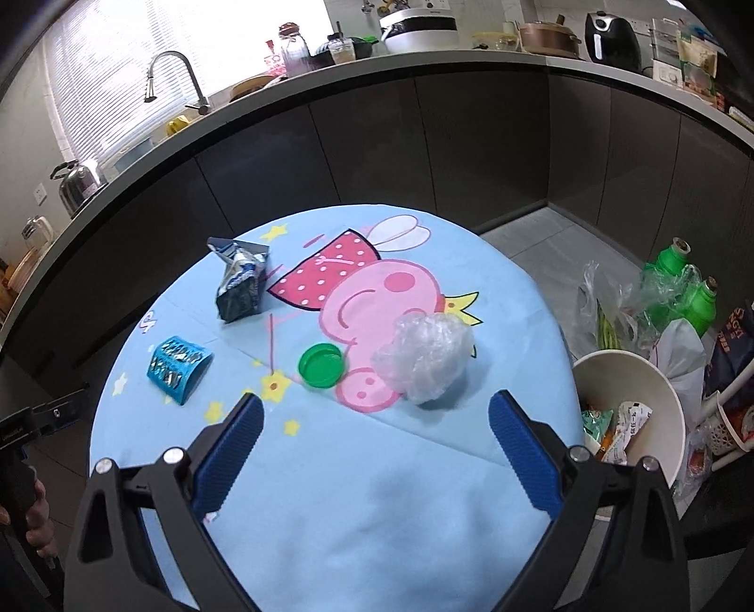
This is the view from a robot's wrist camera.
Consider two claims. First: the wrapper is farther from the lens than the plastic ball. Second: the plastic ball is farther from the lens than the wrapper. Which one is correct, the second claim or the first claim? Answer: The first claim.
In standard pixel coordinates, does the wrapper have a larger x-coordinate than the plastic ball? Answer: No.
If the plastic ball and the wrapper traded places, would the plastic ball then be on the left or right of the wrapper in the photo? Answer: Left.
